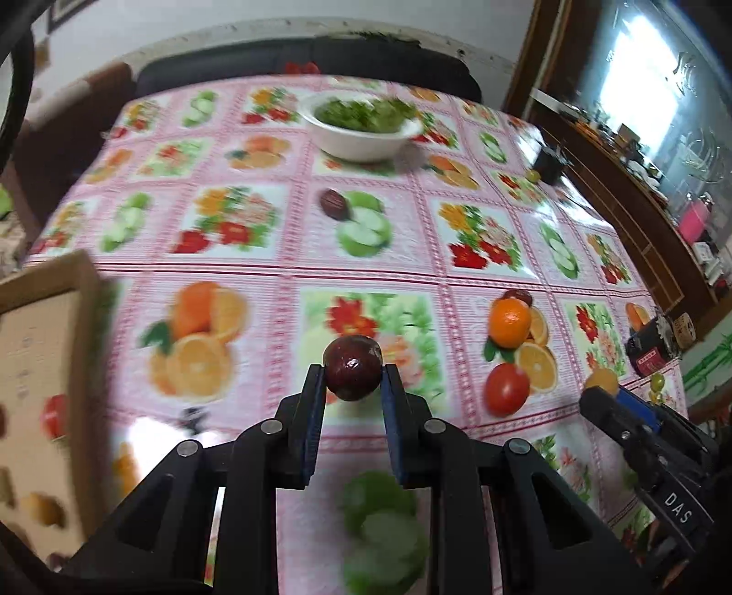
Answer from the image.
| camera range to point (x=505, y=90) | 44 in |
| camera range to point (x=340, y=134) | 10 in |
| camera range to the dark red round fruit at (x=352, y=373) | 4 in |
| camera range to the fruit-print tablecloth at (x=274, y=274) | 8 in |
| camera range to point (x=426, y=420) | 3 in |
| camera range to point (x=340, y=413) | 6 in |
